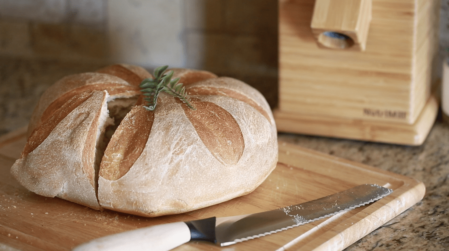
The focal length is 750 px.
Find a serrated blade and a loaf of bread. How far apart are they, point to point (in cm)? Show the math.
Serrated blade: at (294, 215), depth ≈ 68.4 cm
Loaf of bread: at (147, 143), depth ≈ 67.8 cm
Difference in the image plane ≈ 14.9 cm
Depth difference = 68.4 - 67.8 = 0.6 cm
Straight-line distance = sqrt(difference in the image plane^2 + depth difference^2) = sqrt(14.9^2 + 0.6^2) = 14.9 cm
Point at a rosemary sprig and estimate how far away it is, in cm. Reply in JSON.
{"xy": [163, 87], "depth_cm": 73.1}
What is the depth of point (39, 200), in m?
0.728
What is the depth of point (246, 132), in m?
0.712
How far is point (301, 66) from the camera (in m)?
0.858
